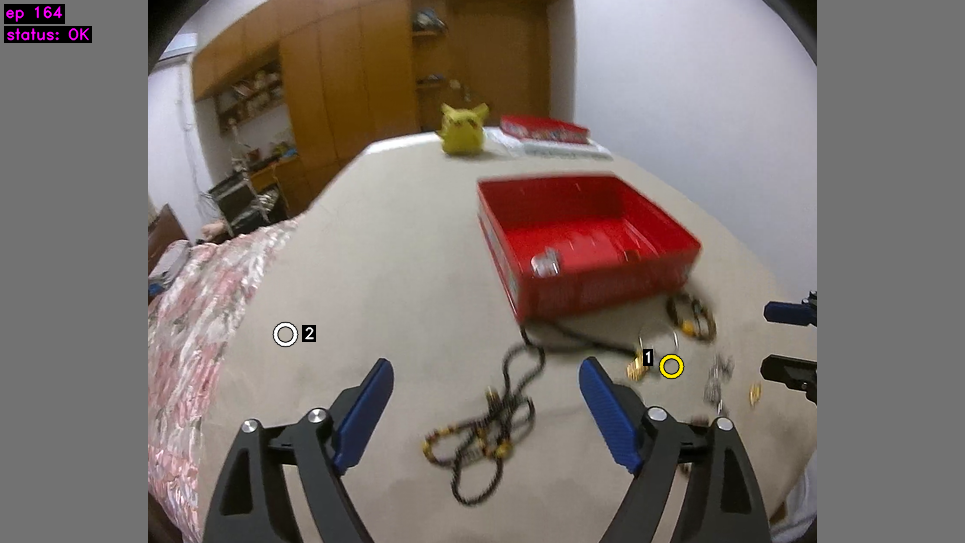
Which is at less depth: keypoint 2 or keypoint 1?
keypoint 1

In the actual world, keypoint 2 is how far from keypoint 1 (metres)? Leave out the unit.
0.429

